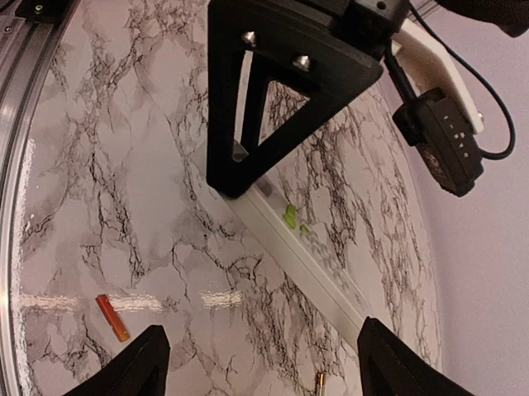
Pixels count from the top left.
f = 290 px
If the image's left-right axis were kept as is, which side of the yellowish-gold battery located at x=319, y=381 would the orange-copper battery located at x=111, y=318 be on: left or right?
=> left
To line the orange-copper battery located at x=111, y=318 up horizontally with the yellowish-gold battery located at x=319, y=381 in the image, which way should it slide, right or left?
=> right
In a nearest-first ordering of the remote located at x=306, y=256 and the orange-copper battery located at x=111, y=318 by distance from the camera, would placing the orange-copper battery located at x=111, y=318 second be correct or wrong?
=> correct
If they were matching objects, which would take up more pixels in this wrist-camera shot, the yellowish-gold battery located at x=319, y=381 or the remote located at x=306, y=256?
=> the remote
